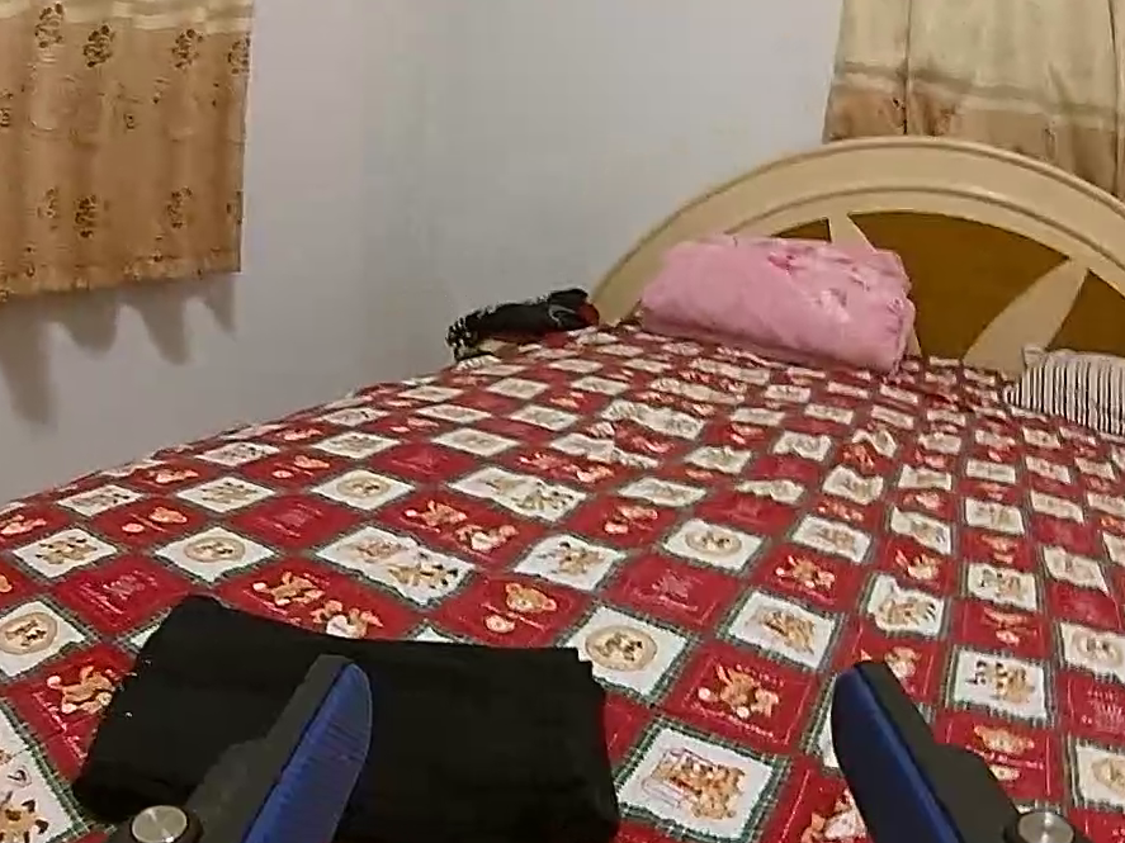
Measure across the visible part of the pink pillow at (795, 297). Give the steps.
Physical size ≈ 58.6 cm
Opposite edges: (655, 277), (914, 315)
Size in pixels = √((914 − 655)² + (315 − 277)²) = 262 px
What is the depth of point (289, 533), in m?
0.647
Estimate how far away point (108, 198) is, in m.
1.231
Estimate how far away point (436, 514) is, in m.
0.723
